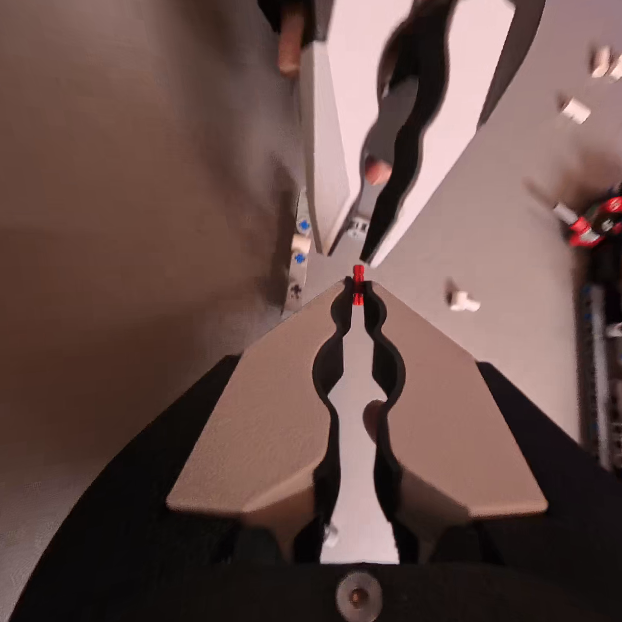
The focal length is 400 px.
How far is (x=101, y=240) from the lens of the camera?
186 mm

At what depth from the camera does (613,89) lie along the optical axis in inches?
10.16

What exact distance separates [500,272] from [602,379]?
84 mm

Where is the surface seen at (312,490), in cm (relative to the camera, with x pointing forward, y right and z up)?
(6.9, 0.1, -3.1)

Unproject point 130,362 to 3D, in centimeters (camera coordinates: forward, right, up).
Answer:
(17.9, -7.5, -2.2)

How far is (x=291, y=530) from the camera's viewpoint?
7.1cm

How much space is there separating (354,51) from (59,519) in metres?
0.198

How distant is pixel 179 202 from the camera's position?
0.195 meters

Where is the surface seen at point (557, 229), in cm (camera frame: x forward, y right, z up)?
(23.0, 15.6, 5.1)

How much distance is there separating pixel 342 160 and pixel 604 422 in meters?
0.202

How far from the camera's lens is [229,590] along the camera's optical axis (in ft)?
0.167

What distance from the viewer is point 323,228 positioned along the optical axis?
0.465 ft

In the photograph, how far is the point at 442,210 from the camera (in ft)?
0.715

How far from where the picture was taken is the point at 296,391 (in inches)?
3.42

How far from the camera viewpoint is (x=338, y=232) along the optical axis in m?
0.142

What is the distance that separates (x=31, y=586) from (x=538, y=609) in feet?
0.230
